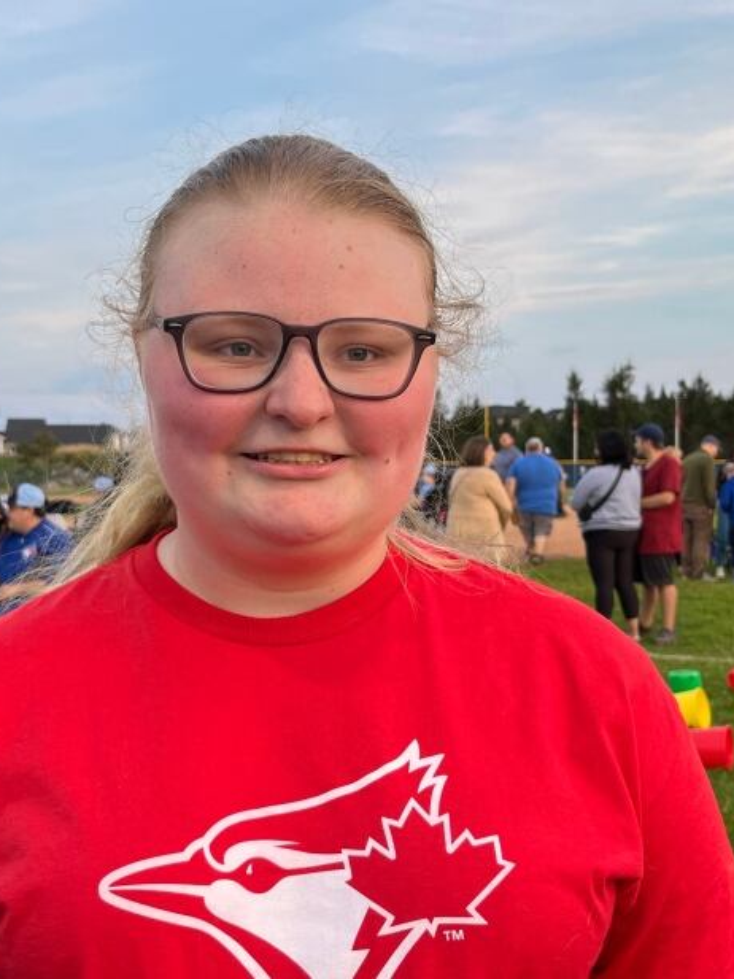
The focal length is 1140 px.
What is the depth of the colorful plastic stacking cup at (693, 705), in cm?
674.4
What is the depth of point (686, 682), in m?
6.87
